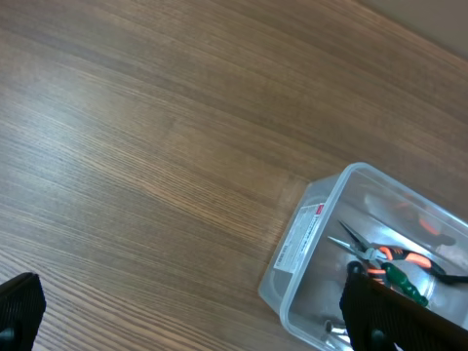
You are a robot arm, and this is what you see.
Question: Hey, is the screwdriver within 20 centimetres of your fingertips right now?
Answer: No

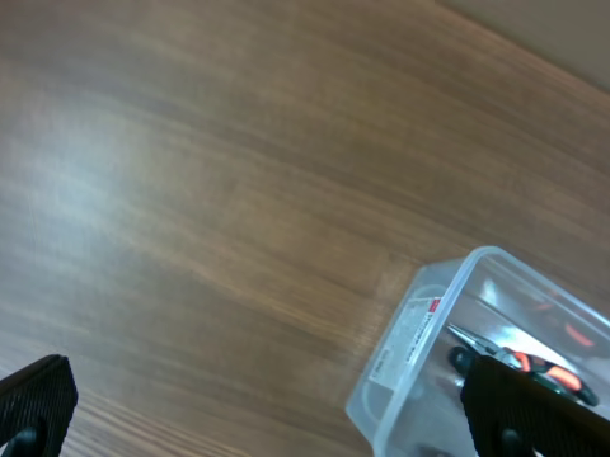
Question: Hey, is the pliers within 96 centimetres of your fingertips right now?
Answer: Yes

